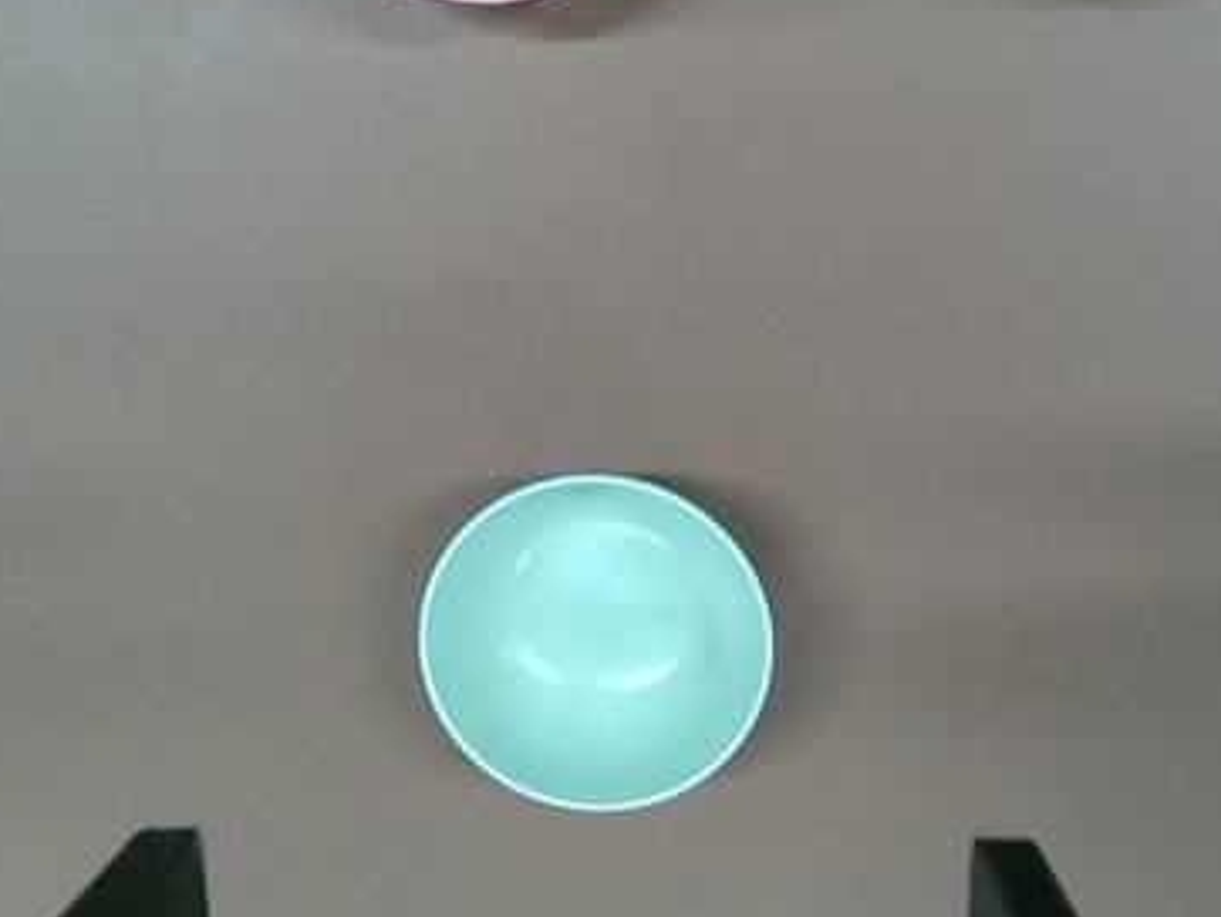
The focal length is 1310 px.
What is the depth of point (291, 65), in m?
0.511
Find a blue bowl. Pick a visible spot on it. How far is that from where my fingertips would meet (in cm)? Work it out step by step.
Where the fingertips would meet: pixel (600, 868), depth: about 16.4 cm
Blue bowl: pixel (598, 632), depth: about 54.5 cm
Forward = object depth - fingertip depth = 54.5 - 16.4 = 38.1 cm
Right of the fingertips: about -2.6 cm
Down from the fingertips: about 4.0 cm
Straight-line distance = sqrt(forward^2 + right^2 + down^2) = sqrt(38.1^2 + (-2.6)^2 + 4.0^2) = 38.4 cm
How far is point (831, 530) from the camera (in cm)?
54.0
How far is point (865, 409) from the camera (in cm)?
53.0
